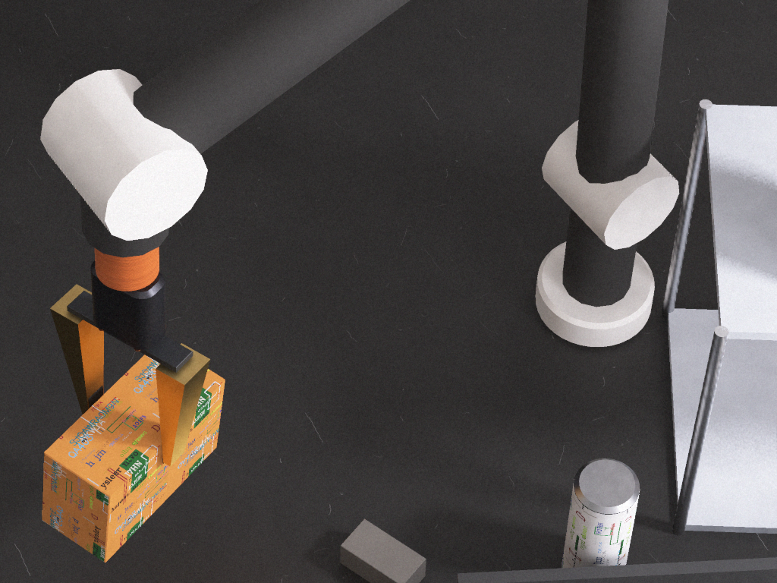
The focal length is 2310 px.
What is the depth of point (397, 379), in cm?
207.2
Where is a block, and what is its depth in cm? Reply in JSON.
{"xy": [381, 556], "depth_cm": 192.6}
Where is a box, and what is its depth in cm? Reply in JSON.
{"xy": [122, 461], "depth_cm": 176.7}
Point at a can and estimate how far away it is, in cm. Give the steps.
Location: (601, 515)
Edges: (570, 510), (634, 519)
Size in the image = √((634 - 570)² + (519 - 510)²) = 65 px
Actual size ≈ 5.2 cm
Depth = focal length × actual size / size in the image = 2310 × 5.2 / 65 = 184.8 cm
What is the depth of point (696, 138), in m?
1.923
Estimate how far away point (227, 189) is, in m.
2.204
